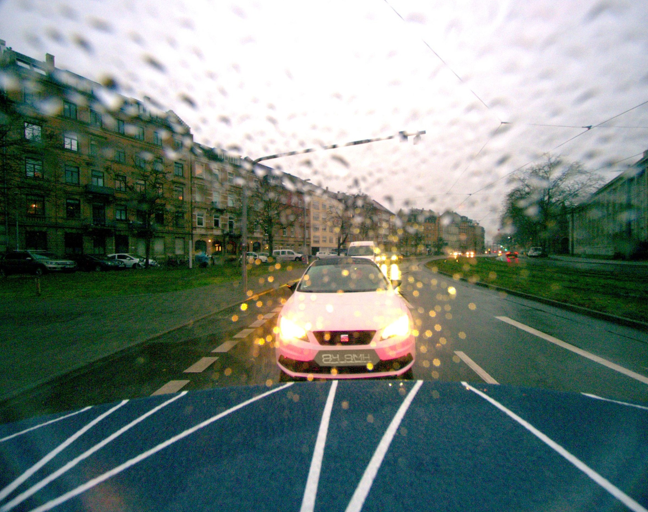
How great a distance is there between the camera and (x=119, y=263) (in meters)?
19.8

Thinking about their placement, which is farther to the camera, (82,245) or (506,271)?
(82,245)

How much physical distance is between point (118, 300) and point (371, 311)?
9438 mm

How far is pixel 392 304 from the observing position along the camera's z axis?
11.1 ft

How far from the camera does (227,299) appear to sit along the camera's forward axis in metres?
9.27

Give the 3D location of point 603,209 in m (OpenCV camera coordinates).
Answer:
(52.47, -8.61, 44.42)

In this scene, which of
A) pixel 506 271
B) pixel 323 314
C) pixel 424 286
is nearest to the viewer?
pixel 323 314

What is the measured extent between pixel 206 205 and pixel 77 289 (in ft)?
97.4

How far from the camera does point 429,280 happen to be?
43.3 feet

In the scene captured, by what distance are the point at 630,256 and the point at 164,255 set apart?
171ft

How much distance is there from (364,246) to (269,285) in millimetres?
7795

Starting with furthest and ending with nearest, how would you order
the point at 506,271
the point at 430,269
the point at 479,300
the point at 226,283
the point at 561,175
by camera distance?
1. the point at 561,175
2. the point at 430,269
3. the point at 506,271
4. the point at 226,283
5. the point at 479,300

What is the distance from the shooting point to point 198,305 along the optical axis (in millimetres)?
8360

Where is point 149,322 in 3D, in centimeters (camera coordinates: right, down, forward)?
(-422, 163, 635)

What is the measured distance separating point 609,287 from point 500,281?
357cm

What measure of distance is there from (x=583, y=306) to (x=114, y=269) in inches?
1016

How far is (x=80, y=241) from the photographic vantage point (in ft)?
92.7

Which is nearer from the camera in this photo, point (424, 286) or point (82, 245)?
point (424, 286)

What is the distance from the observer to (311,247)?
58.7 metres

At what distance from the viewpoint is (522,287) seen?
9.65 meters

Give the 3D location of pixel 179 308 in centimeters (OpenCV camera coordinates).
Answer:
(-439, 159, 792)

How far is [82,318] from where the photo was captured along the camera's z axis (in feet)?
21.8

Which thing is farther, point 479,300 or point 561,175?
point 561,175
